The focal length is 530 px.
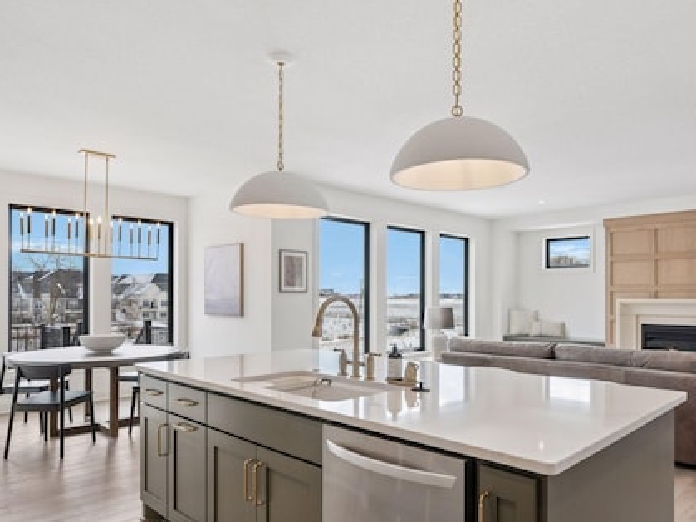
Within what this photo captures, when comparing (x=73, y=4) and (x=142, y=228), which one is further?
(x=142, y=228)

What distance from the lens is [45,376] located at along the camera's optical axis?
162 inches

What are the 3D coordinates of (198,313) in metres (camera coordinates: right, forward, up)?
(-1.86, 6.80, -0.68)

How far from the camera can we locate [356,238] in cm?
694

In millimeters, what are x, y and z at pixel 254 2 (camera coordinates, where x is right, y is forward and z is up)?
(-401, 2458, 1137)

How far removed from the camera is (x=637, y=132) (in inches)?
160

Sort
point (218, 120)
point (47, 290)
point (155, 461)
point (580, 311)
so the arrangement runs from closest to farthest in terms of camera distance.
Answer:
point (155, 461)
point (218, 120)
point (47, 290)
point (580, 311)

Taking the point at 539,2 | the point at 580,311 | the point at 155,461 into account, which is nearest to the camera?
the point at 539,2

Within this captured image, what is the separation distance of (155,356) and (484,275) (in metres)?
5.67

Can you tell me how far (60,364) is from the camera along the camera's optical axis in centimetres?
405

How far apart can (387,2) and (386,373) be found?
1665 millimetres

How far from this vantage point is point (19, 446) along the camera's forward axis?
14.6 feet

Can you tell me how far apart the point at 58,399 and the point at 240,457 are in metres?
2.78

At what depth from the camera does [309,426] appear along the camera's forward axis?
72.9 inches

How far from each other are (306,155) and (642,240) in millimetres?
4843

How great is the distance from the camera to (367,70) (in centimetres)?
312

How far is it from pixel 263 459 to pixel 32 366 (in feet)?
9.42

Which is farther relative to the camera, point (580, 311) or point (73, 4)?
point (580, 311)

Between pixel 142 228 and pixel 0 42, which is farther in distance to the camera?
pixel 142 228

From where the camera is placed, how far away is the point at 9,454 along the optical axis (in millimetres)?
4189

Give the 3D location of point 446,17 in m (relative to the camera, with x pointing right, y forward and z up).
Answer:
(0.47, 2.52, 1.13)

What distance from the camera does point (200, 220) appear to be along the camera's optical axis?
6823 mm

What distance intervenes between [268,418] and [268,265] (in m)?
3.93
